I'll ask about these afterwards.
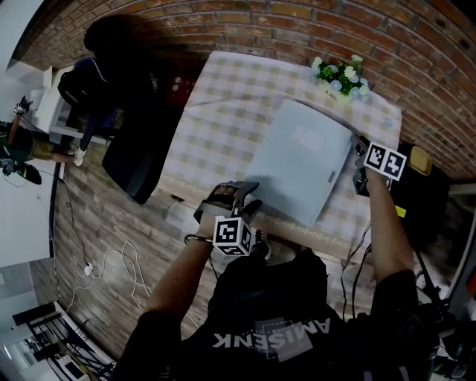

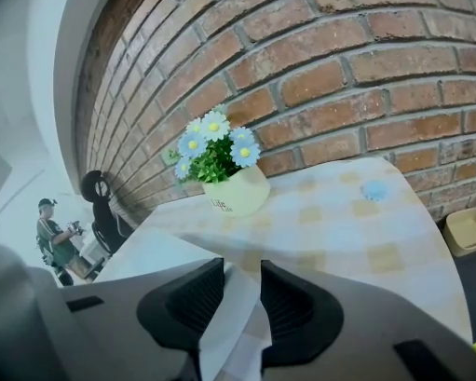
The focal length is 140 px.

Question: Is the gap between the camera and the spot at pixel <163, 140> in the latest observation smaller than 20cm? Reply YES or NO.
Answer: NO

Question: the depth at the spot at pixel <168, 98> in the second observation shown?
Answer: 27.7cm

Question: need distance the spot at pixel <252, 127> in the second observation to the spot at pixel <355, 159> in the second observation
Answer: 20.1cm

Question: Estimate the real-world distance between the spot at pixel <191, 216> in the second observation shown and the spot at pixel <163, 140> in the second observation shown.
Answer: 22.4cm

